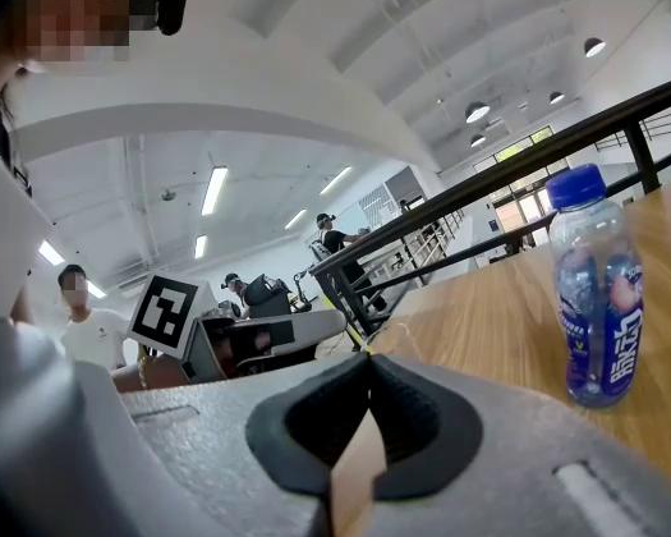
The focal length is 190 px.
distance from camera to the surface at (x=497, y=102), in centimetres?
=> I'd estimate 328.7cm.
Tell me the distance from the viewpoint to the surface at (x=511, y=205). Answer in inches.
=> It's 182.9in away.
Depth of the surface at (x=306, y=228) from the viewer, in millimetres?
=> I'd say 6498mm.
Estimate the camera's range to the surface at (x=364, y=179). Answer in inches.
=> That's 217.5in.
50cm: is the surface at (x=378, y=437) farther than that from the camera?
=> Nope
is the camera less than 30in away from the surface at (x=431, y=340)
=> Yep
